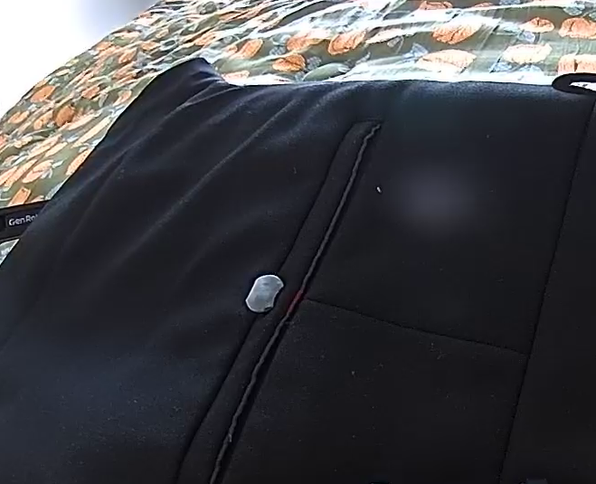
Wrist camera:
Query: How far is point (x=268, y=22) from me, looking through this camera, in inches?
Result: 24.4 in
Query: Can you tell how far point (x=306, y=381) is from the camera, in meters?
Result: 0.132 m
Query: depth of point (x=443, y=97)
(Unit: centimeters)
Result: 16.3 cm
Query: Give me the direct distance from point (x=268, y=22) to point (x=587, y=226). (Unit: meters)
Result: 0.573 m
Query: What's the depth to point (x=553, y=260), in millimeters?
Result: 119 mm
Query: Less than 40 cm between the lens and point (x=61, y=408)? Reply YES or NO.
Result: YES
